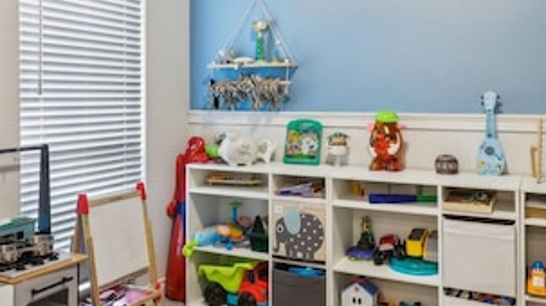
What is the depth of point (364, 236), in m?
3.097
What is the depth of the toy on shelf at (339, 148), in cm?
328.5
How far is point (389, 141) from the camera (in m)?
3.033
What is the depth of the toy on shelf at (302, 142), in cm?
335.9
